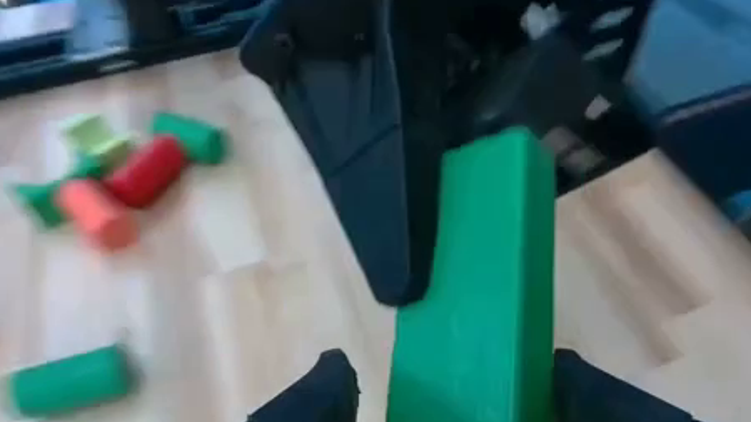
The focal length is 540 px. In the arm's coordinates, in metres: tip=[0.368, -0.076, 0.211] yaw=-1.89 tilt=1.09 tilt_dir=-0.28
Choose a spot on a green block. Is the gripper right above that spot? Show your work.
Green block: pixel (478, 289)
Where the gripper would land: (449, 379)
Gap right in the image ~ 0.007 m
Gap up in the image ~ 0.009 m
Image right, in the arm's axes = (cos(yaw), sin(yaw)) = (cos(-1.89), sin(-1.89)) = (-0.314, -0.949)
Image up, in the arm's axes = (-sin(yaw), cos(yaw)) = (0.949, -0.314)
Move = gap right * image right + gap up * image up = 0.007 * (-0.314, -0.949) + 0.009 * (0.949, -0.314) = (0.006, -0.009) m
New position = tip + move = (0.368, -0.076) + (0.006, -0.009) = (0.374, -0.085) m
Length of the move = sqrt(0.006**2 + (-0.009)**2) = 0.011 m
Lined up (within 0.02 m)? 0.011 < 0.02, so yes
